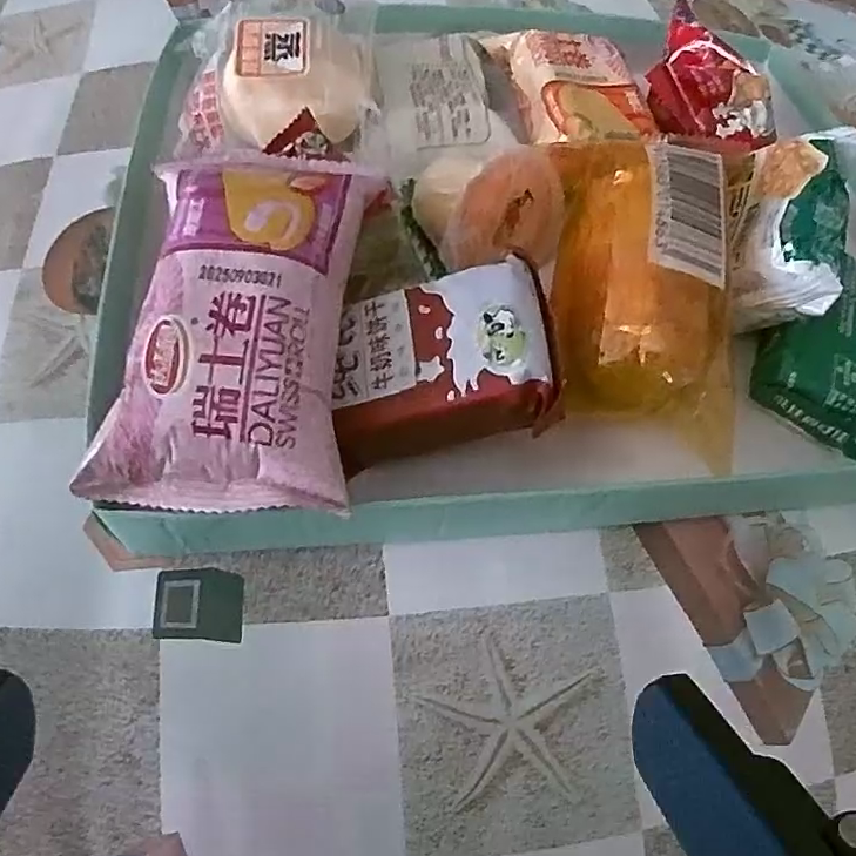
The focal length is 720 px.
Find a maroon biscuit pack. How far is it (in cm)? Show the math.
Pixel: (451, 365)
Endpoints: (419, 285), (460, 444)
Size in pixels = sqrt((460 - 419)^2 + (444 - 285)^2) = 164 px
Actual size: about 4.3 cm
Depth = focal length * actual size / size in pixels = 720 * 4.3 / 164 = 18.9 cm
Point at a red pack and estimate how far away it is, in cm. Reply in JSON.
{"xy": [715, 88], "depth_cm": 21.6}
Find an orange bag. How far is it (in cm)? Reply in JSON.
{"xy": [639, 270], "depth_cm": 17.4}
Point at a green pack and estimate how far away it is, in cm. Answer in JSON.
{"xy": [826, 365], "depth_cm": 18.3}
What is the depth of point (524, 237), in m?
0.215
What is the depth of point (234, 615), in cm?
19.1
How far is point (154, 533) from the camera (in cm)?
18.5
